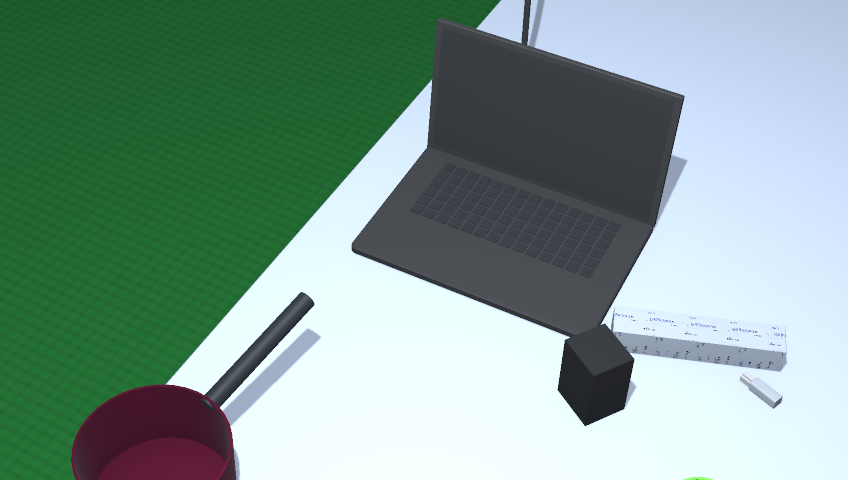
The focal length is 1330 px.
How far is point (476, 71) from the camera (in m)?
1.77
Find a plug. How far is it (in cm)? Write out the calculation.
Pixel: (762, 390)
Edge pixels: (743, 375), (779, 403)
Span in the image = √((779 − 743)² + (403 − 375)²) = 46 px
Physical span ≈ 5.5 cm
Distance = focal length × physical span / span in the image = 1330 × 5.5 / 46 = 159.0 cm
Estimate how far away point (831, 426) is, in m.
1.57
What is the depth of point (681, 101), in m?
1.65
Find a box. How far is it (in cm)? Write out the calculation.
Pixel: (700, 338)
Edge pixels: (611, 327), (786, 349)
Span in the image = √((786 − 611)² + (349 − 327)²) = 176 px
Physical span ≈ 21.1 cm
Distance = focal length × physical span / span in the image = 1330 × 21.1 / 176 = 159.4 cm
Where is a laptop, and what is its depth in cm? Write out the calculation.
Pixel: (528, 181)
Edge pixels: (478, 300), (570, 59)
Span in the image = √((570 − 478)² + (300 − 59)²) = 258 px
Physical span ≈ 33.0 cm
Distance = focal length × physical span / span in the image = 1330 × 33.0 / 258 = 170.1 cm
